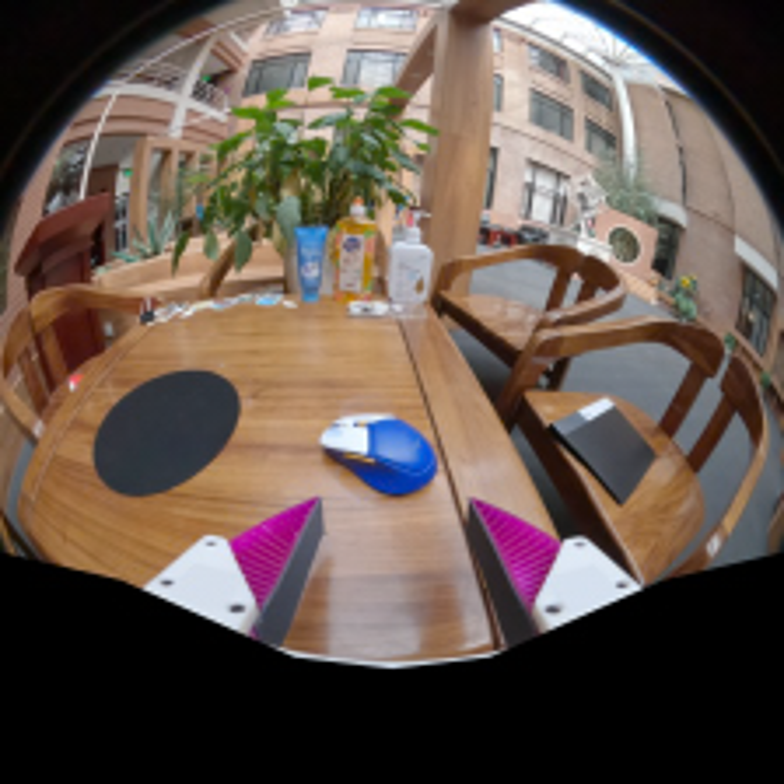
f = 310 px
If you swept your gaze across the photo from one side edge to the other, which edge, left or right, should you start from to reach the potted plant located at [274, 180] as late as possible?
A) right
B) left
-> A
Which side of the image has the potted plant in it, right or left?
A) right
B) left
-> B
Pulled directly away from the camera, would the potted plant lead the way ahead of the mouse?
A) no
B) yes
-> B
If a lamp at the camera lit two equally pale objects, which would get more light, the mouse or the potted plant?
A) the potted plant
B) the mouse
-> B
